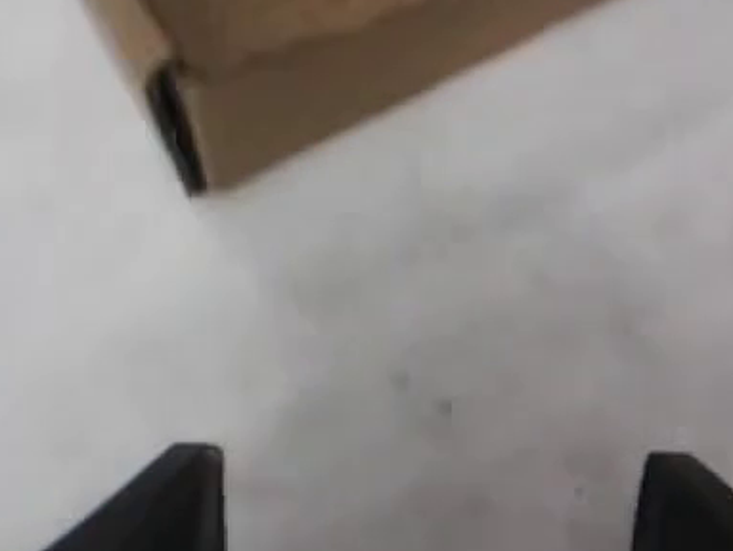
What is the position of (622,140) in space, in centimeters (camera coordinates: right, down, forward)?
(4.8, -2.5, 17.3)

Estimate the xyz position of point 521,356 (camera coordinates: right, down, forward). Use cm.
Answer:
(2.6, 1.4, 16.0)

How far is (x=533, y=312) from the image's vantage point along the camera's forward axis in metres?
0.16

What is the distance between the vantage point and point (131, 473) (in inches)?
5.98

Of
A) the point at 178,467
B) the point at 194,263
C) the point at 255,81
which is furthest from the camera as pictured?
the point at 194,263

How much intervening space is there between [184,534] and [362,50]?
8.1 cm

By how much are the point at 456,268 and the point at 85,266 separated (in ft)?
0.20

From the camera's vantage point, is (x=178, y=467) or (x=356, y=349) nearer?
(x=178, y=467)

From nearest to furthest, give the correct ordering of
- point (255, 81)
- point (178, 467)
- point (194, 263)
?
point (178, 467)
point (255, 81)
point (194, 263)

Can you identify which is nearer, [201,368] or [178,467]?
[178,467]

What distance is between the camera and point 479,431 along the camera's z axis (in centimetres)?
15.6

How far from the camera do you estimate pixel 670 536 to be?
104 mm

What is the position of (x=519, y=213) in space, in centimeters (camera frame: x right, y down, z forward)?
(2.7, -1.1, 16.8)

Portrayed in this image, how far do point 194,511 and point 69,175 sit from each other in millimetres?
82

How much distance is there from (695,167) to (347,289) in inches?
2.71

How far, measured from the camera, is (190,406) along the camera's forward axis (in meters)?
0.15

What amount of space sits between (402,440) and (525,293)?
0.110ft

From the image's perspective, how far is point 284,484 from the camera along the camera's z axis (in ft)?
0.50

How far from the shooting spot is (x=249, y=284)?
16.2 centimetres

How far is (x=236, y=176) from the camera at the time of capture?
0.538 ft

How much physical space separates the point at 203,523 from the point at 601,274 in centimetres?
8.7

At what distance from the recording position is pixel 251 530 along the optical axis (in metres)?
0.15
